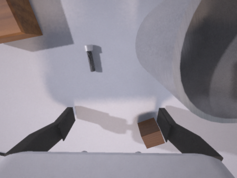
Which is further off, the cube at pixel <150, 133> or the bolt at pixel <90, 56>?
1) the cube 2) the bolt
Answer: 1
The surface at <45, 123> or the mug at pixel <198, 54>, farther from camera?
1) the surface at <45, 123> 2) the mug at pixel <198, 54>
Answer: 1
How far is it from the cube at pixel <150, 133> over to the mug at pixel <198, 54>?
1) 3 inches 2) 4 inches
Answer: 2
How far away does the surface at <69, 88> sit from the point where this was shot?
1) 5 inches 2) 9 inches
Answer: 1
What's the depth of the surface at <117, 17> in this frame?
1) 13 inches 2) 2 inches 3) 4 inches 4) 7 inches
Answer: 3
I want to know how far the surface at <101, 9> is from the bolt at pixel <90, 56>.
1) 1 inch 2) 2 inches
Answer: 2
distance from camera to the surface at <58, 84>?
1) 7 inches 2) 5 inches
Answer: 2
I'm trying to tell which is farther from the camera, the surface at <101, 9> or the surface at <179, 53>.
1) the surface at <101, 9> 2) the surface at <179, 53>
Answer: 1
